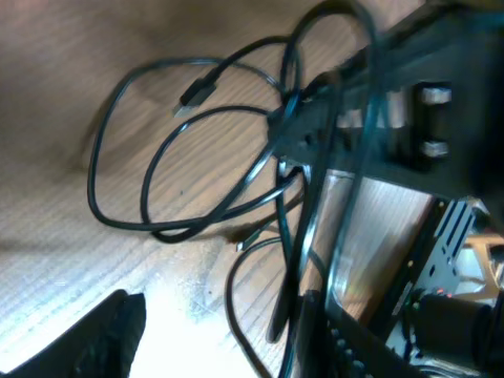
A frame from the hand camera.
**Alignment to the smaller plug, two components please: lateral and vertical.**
left 0.5 inches, up 1.1 inches

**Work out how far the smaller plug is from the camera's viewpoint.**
~10.0 inches

